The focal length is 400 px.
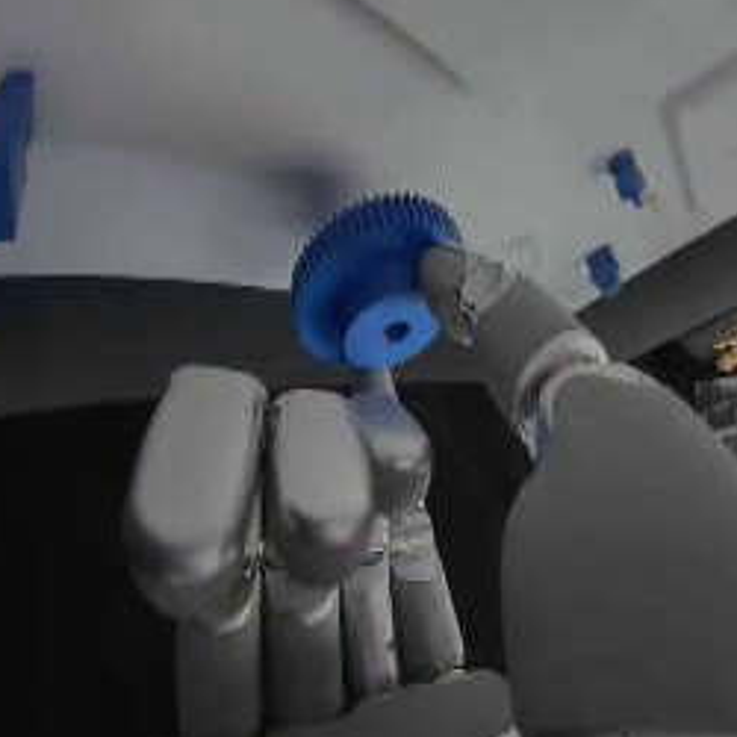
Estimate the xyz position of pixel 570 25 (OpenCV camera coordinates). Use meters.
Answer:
(0.051, -0.082, 0.091)

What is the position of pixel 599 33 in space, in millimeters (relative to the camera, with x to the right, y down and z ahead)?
(62, -84, 93)

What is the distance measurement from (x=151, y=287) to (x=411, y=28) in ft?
0.445

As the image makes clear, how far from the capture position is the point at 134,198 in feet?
0.387

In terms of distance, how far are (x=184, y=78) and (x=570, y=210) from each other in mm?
174

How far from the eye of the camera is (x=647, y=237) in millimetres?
218

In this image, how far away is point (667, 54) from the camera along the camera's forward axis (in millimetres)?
97

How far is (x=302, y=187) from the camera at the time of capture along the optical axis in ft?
0.452

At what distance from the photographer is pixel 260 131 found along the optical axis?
11.3cm

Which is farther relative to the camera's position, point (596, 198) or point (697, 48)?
point (596, 198)

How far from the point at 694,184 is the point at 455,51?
16.2 cm

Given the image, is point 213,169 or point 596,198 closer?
point 213,169

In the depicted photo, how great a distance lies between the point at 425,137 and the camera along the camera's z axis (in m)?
0.130

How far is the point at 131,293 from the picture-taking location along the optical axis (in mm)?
167

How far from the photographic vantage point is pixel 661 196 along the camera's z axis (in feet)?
0.581

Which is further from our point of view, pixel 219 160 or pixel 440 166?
pixel 440 166

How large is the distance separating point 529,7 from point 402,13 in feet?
0.109

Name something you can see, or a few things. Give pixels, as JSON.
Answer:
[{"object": "gear", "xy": [375, 278]}]
